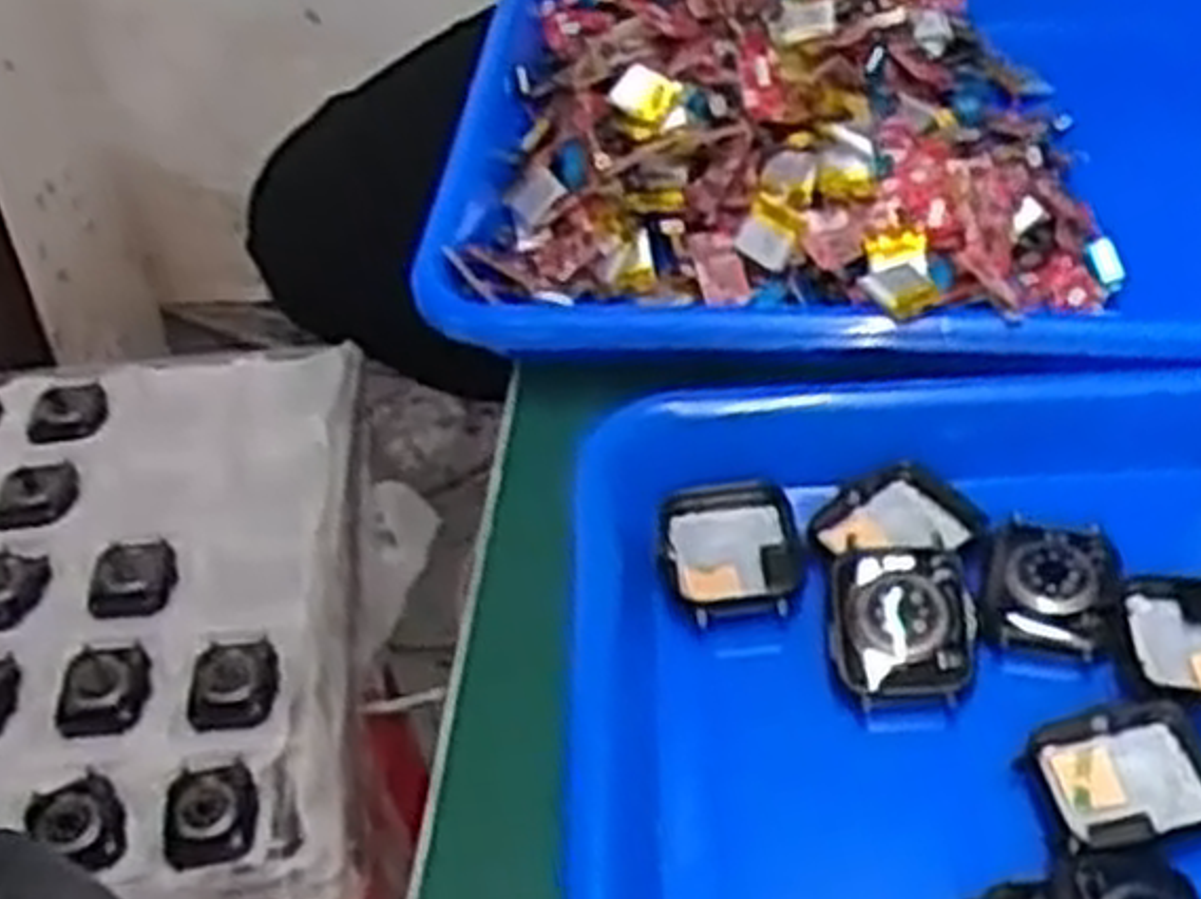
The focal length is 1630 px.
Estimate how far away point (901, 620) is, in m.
0.425
